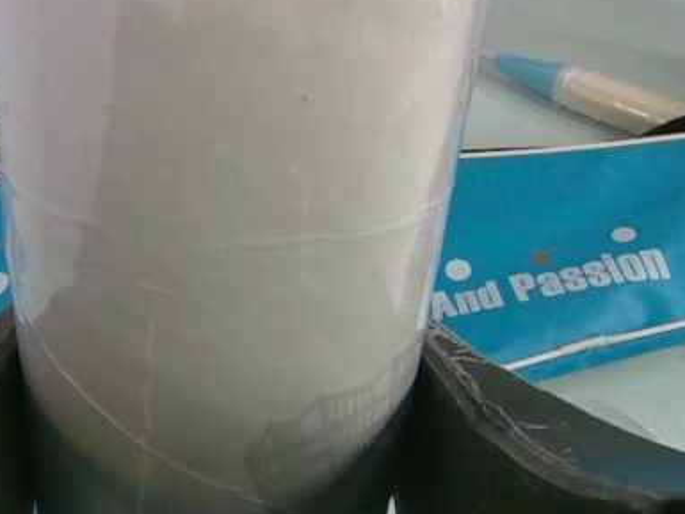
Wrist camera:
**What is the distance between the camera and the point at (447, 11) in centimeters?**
Approximately 7.9 cm.

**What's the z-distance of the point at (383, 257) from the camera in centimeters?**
Somewhere near 8.9 cm.

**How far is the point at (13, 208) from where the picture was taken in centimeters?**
8.8 cm.

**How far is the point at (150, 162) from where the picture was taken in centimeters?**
Roughly 7.4 cm from the viewpoint.

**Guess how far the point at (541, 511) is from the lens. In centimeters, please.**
That's 7.8 cm.

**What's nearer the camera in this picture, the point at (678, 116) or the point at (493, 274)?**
The point at (493, 274) is closest.

